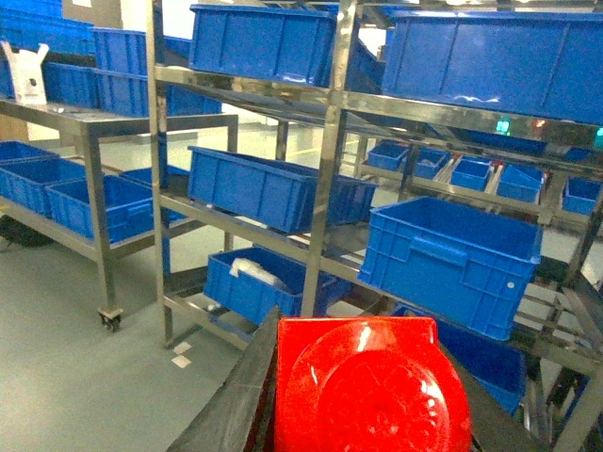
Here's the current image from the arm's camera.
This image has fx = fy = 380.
Out of the spot at (341, 187) and the shelf at (325, 160), closest to the camera is the shelf at (325, 160).
The camera depth at the red block at (372, 386) is 6.5 centimeters.
In this photo, of the spot at (536, 388) and the spot at (493, 118), the more distant one is the spot at (536, 388).
Weighing the spot at (420, 352) against the spot at (41, 57) for camera distance, the nearer is the spot at (420, 352).
Looking through the camera, the spot at (483, 49) is about 73.5 centimeters away.
